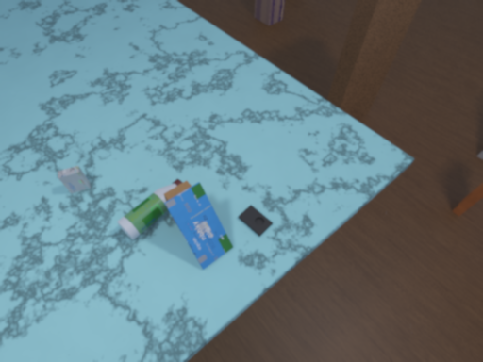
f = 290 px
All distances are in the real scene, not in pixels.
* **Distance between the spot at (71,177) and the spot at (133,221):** 17.9 cm
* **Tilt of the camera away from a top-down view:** 36°
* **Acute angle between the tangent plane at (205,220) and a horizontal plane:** 50°
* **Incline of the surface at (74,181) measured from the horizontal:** 90°
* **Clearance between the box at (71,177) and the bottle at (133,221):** 13.6 cm
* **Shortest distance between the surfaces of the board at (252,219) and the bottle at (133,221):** 12.7 cm
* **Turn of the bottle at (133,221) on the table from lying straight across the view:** 49°
